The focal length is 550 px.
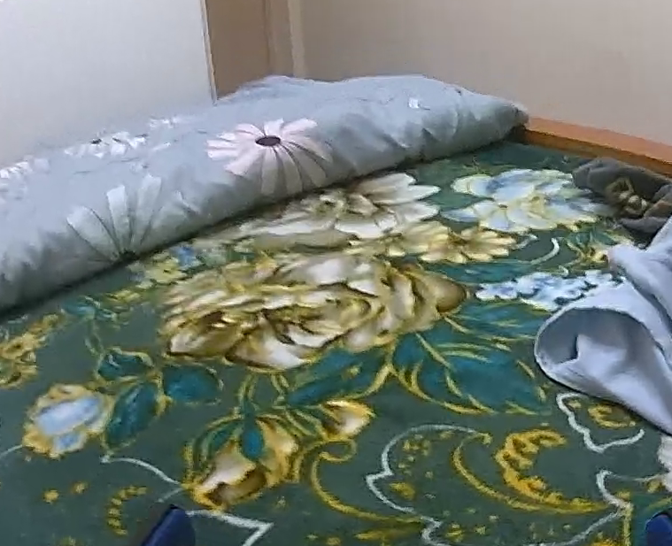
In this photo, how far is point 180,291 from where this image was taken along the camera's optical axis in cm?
46.3

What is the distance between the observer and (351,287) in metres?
0.420

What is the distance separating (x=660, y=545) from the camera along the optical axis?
86mm

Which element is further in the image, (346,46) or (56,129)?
(346,46)

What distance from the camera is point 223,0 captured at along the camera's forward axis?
3094 millimetres

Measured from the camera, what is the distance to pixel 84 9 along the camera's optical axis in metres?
1.468

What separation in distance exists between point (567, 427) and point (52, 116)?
1.741 m

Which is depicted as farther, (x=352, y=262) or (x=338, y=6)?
(x=338, y=6)

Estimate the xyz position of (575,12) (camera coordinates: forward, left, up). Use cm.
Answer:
(168.4, -81.7, 97.9)

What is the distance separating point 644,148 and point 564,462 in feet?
2.086

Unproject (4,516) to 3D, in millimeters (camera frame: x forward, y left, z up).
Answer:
(248, 196, -128)

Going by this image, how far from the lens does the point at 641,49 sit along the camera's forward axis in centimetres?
151.8

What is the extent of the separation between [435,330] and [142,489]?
205 mm

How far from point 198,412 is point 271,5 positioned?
11.339 feet

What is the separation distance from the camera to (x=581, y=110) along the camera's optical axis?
1810 mm

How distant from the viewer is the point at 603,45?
1.639 metres

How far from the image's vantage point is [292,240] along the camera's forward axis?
1.729 ft

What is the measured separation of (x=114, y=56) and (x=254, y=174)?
4.352 feet

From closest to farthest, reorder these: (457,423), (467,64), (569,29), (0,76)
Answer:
(457,423)
(0,76)
(569,29)
(467,64)

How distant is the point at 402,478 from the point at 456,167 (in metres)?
0.511

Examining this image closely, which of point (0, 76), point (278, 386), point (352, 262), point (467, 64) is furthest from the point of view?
point (467, 64)

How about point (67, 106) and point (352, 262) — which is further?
point (67, 106)

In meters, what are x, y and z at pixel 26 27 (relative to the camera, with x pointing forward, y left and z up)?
(1.378, 0.981, 0.786)
